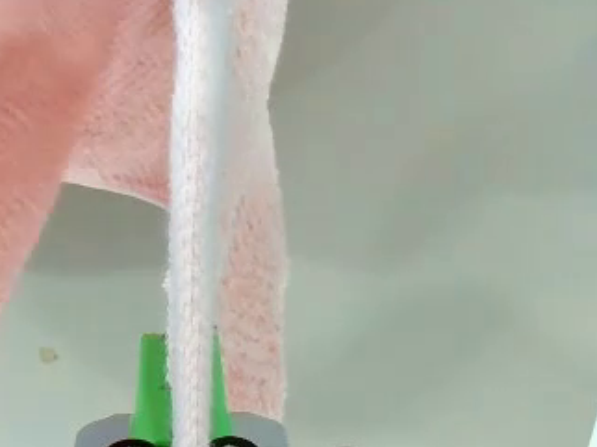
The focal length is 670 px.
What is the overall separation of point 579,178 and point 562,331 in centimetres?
12.4

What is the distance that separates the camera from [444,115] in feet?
1.61

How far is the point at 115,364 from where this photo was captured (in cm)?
57.7

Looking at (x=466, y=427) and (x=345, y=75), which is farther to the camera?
(x=466, y=427)

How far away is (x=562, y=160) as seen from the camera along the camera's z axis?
1.600 ft

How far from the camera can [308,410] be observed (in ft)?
1.86

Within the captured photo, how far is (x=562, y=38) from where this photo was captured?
0.46 meters

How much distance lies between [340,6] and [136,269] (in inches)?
10.64

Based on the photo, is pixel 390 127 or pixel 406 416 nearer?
pixel 390 127

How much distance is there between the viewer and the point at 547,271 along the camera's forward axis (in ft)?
1.68

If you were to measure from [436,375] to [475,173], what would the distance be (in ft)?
0.56

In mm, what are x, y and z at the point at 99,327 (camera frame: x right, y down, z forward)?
(-174, 93, 570)

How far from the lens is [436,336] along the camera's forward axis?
535 mm

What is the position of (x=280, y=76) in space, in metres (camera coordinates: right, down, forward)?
(-0.012, -0.109, 0.497)

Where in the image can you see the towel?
[206,149]

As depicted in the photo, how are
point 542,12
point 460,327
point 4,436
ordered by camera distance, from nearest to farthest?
1. point 542,12
2. point 460,327
3. point 4,436

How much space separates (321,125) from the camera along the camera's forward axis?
0.50 meters

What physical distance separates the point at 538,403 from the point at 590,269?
0.12m
